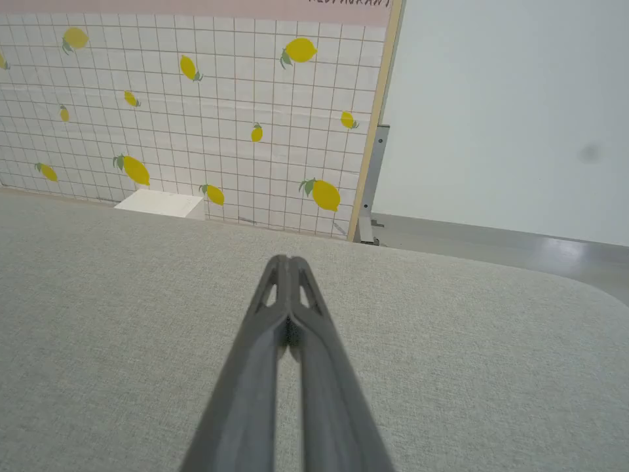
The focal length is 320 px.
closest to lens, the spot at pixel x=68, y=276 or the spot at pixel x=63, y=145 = spot at pixel x=68, y=276
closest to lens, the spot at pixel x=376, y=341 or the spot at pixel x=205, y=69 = spot at pixel x=376, y=341
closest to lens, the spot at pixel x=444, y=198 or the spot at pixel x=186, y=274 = spot at pixel x=186, y=274
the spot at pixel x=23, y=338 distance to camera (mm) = 242
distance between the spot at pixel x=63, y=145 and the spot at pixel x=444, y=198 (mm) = 1234
